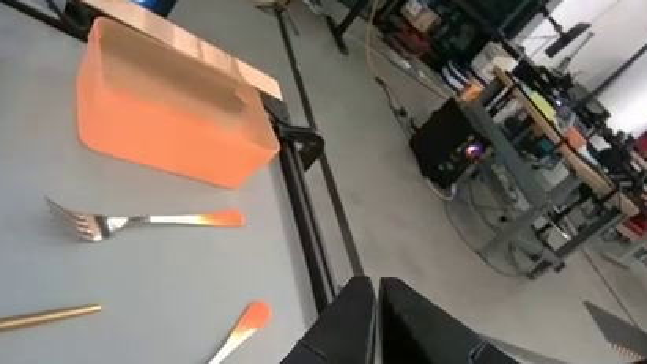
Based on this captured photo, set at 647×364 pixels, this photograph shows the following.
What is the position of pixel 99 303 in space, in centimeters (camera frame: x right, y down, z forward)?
(-15.7, 8.6, 35.9)

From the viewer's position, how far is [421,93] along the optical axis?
16.762 ft

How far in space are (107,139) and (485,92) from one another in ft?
11.92

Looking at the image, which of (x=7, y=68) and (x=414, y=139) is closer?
(x=7, y=68)

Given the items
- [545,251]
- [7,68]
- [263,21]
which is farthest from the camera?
[263,21]

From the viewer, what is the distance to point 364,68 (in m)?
4.54

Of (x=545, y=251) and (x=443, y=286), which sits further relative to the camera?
(x=545, y=251)

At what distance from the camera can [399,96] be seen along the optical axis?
4586mm

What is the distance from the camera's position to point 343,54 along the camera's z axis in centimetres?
447.7

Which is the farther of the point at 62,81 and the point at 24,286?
the point at 62,81

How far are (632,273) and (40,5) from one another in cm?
596.3

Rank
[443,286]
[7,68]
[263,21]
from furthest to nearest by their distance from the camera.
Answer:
1. [263,21]
2. [443,286]
3. [7,68]

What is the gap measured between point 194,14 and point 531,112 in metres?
2.20

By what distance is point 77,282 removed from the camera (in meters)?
0.36

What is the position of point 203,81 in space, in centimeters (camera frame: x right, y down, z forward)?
(-13.5, -11.3, 59.4)

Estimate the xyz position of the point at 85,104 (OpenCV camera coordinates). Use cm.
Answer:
(-20.8, -6.7, 45.8)

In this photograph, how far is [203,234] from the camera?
1.575 ft

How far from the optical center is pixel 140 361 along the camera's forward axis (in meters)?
0.35

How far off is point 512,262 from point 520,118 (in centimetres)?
104.1

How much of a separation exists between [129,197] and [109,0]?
0.33 m

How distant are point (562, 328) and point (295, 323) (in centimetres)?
323.6

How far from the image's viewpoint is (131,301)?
0.38m

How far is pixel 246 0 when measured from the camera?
393.1cm
